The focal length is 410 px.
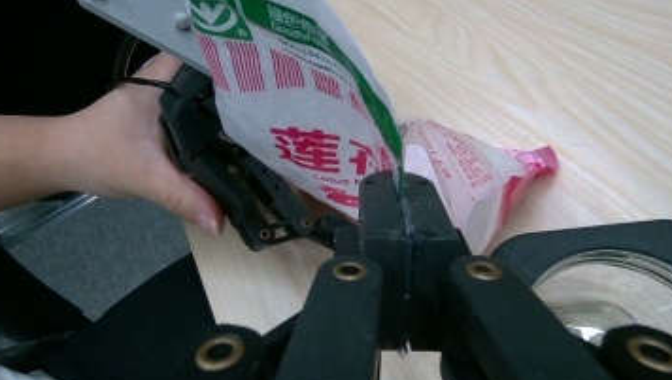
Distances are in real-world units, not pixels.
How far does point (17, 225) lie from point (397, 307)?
1567mm

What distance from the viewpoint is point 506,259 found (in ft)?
0.438

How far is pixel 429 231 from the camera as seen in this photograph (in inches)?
3.19

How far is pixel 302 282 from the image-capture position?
0.246m

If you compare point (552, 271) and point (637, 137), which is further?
point (637, 137)

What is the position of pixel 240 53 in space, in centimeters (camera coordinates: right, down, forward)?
(-3.0, -4.3, 13.1)

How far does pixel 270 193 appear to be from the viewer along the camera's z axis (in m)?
0.215

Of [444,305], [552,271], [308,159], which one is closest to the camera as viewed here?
[444,305]

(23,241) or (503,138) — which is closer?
(503,138)

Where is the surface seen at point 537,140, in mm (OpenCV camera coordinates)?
(124, -30, 245)

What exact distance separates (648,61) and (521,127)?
9.4 centimetres

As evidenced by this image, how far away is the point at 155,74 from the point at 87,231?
1.195m

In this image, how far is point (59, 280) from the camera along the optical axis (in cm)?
115.7

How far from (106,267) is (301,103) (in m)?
1.191

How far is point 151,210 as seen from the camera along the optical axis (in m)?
1.186

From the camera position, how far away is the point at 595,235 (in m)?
0.129

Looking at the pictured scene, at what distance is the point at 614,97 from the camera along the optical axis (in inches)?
9.64

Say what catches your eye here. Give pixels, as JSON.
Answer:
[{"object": "pink-printed plastic bag", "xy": [336, 131]}]
